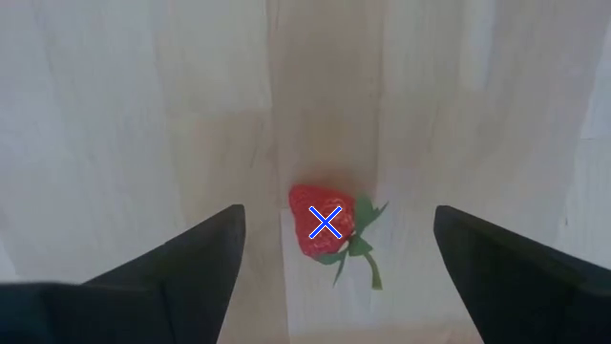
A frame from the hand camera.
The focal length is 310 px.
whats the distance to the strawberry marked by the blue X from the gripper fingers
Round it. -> around 1 cm
